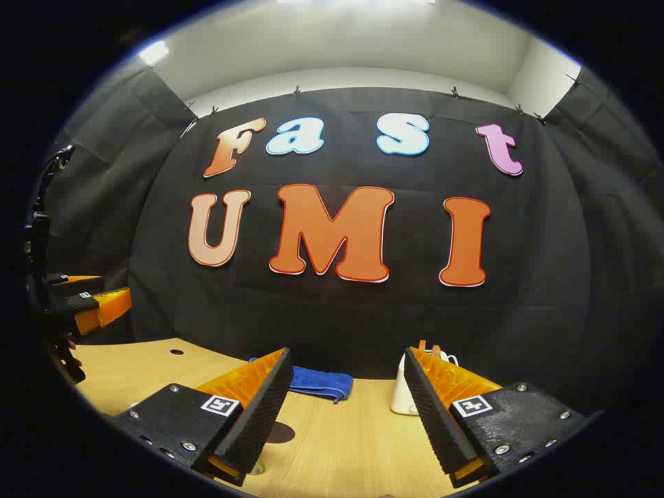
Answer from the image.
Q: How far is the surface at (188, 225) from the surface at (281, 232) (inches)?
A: 15.8 inches
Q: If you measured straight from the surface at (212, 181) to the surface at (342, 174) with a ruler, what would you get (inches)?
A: 19.6 inches
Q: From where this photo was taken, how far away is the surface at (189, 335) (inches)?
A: 25.2 inches
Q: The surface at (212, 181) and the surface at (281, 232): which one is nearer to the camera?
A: The surface at (281, 232)
